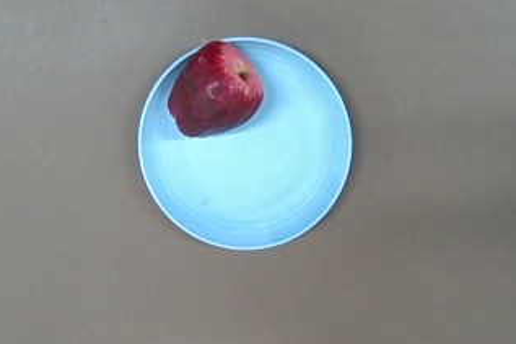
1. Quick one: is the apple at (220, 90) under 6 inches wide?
Yes.
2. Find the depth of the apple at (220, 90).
About 20.5 inches.
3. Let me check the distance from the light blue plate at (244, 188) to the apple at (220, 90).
About 4.9 inches.
